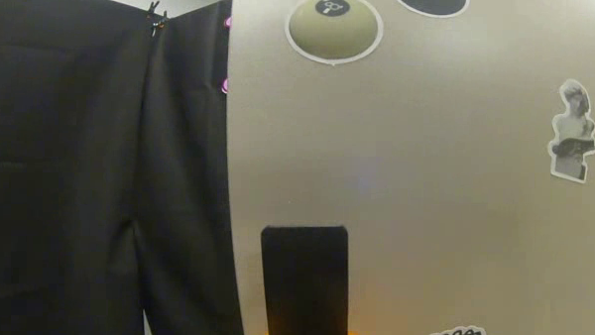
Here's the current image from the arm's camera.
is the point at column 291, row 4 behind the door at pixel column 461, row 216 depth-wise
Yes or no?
yes

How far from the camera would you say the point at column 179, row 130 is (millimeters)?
1033 millimeters or so.

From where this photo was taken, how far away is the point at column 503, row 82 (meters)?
The depth is 0.136 meters.

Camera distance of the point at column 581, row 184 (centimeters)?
Maybe 12.3 centimeters.

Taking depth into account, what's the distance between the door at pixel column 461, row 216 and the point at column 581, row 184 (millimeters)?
Roughly 82 millimeters in a straight line.

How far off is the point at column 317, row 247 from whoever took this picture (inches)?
Around 4.2 inches.

